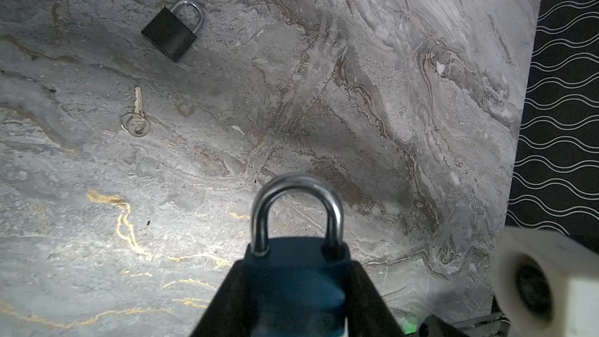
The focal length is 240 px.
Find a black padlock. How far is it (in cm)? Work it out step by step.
Location: (170, 35)
Edge pixels: (157, 48), (198, 4)
Apparent size = √((198 - 157)² + (48 - 4)²) = 60 px
Actual size ≈ 5.1 cm
Depth = focal length · actual size / apparent size = 240 · 5.1 / 60 = 20.4 cm
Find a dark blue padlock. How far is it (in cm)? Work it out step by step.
Location: (296, 268)
Edge pixels: (244, 265), (349, 254)
Apparent size = √((349 - 244)² + (265 - 254)²) = 106 px
Actual size ≈ 3.6 cm
Depth = focal length · actual size / apparent size = 240 · 3.6 / 106 = 8.2 cm
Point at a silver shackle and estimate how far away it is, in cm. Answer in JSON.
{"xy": [303, 182], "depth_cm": 7.7}
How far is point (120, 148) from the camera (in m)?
0.198
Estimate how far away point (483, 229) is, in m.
0.463
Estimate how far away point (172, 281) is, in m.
0.222
